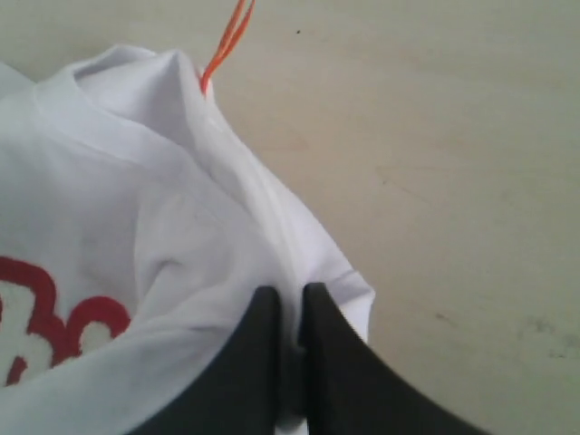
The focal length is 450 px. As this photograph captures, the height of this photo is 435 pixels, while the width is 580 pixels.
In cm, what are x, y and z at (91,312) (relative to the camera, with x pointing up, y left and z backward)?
(-4.9, 8.5, -19.4)

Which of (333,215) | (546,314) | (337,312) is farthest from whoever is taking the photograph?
(333,215)

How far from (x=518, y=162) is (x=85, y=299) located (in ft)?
0.607

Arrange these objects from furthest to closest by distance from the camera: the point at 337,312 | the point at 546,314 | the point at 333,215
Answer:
the point at 333,215 → the point at 546,314 → the point at 337,312

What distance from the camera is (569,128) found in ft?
0.534

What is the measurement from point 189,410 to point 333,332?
0.113ft

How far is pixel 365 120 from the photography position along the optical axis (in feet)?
0.631

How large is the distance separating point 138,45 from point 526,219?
21.5 centimetres

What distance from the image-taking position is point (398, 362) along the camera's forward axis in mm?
161

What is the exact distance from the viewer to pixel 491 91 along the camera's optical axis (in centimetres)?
17.7

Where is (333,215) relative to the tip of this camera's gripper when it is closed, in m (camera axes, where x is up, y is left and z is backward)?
(0.027, -0.017, -0.065)

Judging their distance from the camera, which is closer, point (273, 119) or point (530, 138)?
point (530, 138)

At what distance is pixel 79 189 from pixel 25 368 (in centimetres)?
8.3

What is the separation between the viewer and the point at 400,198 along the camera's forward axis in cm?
17.7

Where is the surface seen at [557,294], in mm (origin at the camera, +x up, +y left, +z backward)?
(-32, -89, -149)

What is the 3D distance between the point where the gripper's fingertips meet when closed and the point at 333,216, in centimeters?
7.2

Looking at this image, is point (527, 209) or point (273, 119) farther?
point (273, 119)

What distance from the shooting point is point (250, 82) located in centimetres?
21.9

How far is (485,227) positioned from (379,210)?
0.127ft

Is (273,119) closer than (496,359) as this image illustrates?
No

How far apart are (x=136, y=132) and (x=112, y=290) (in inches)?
2.66

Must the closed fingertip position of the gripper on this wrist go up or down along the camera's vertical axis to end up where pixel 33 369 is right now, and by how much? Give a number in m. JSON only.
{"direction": "down", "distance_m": 0.041}

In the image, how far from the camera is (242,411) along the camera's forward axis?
0.065m

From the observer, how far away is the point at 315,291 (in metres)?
0.111

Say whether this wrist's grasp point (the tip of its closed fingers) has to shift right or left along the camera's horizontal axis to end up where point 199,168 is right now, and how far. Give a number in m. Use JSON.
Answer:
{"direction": "left", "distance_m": 0.036}

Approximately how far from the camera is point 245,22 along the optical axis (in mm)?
228

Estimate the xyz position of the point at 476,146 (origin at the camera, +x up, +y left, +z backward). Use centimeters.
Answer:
(2.0, -7.2, -17.3)
